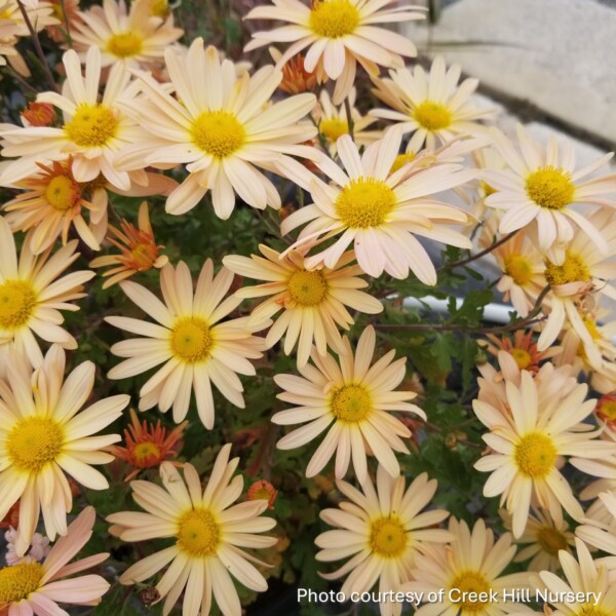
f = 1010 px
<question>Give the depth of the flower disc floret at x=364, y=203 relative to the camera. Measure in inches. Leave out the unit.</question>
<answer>12.2</answer>
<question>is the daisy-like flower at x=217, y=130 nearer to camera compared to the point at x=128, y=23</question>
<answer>yep</answer>
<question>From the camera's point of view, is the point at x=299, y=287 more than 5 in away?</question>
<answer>yep</answer>
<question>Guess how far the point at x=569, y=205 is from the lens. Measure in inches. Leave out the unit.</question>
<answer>13.1</answer>
